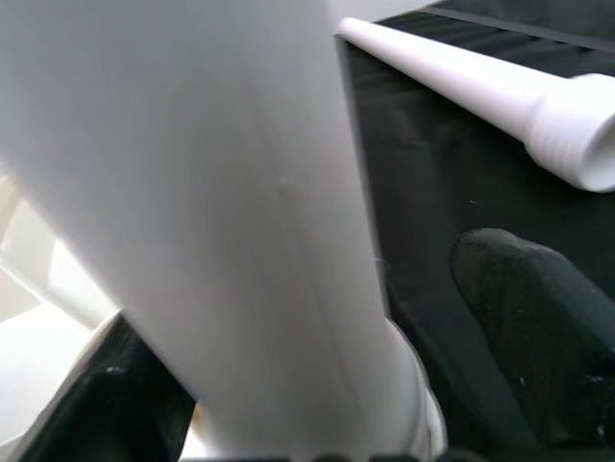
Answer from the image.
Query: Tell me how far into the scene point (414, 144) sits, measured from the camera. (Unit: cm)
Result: About 27.4 cm.
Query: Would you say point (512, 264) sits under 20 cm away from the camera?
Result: Yes.
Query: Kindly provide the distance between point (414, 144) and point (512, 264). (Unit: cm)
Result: About 21.4 cm.
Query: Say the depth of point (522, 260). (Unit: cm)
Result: About 7.2 cm.
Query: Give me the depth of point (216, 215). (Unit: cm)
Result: About 5.3 cm.
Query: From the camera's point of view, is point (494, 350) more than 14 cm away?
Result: No.
